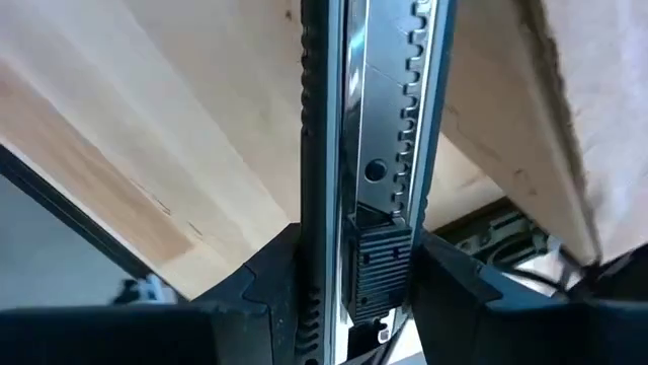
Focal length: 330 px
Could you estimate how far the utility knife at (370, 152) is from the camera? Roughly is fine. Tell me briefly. Approximately 7 cm.
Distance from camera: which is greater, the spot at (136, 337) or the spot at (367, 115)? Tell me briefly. The spot at (367, 115), by depth.
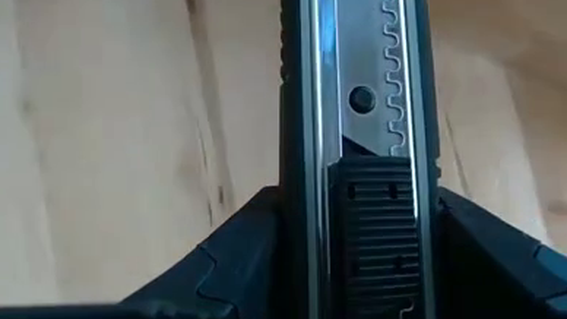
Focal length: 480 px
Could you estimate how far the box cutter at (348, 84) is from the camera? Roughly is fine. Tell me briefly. Approximately 9 cm.
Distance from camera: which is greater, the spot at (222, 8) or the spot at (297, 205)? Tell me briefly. The spot at (222, 8), by depth.
